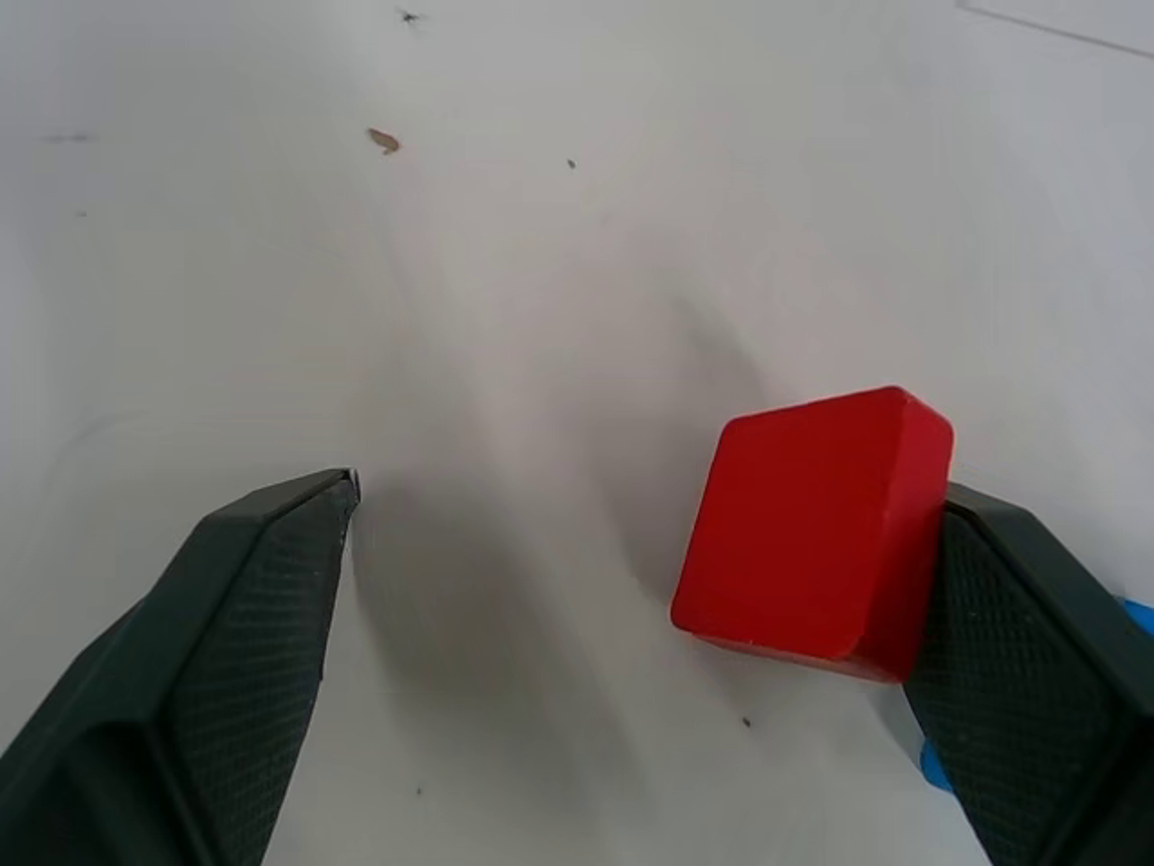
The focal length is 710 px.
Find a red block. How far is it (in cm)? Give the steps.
Location: (812, 554)
Opposite edges: (788, 658), (844, 397)
Size in pixels = √((844 − 788)² + (658 − 397)²) = 267 px
Physical size ≈ 3.2 cm
Depth = focal length × physical size / size in pixels = 710 × 3.2 / 267 = 8.5 cm
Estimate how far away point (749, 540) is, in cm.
8.9
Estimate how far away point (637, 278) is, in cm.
11.8
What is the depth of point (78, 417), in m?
0.098
